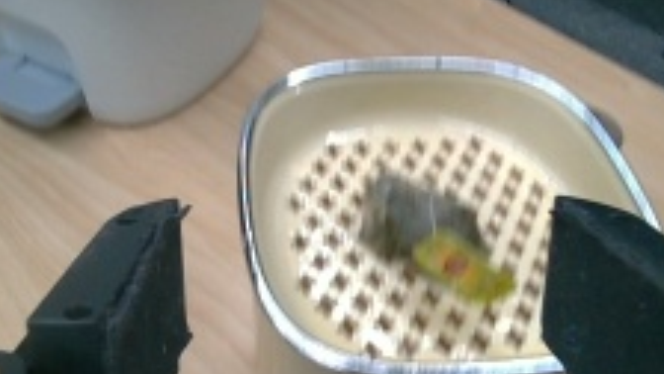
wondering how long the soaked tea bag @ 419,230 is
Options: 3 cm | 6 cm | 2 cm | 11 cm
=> 6 cm
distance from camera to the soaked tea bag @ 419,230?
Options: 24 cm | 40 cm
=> 24 cm
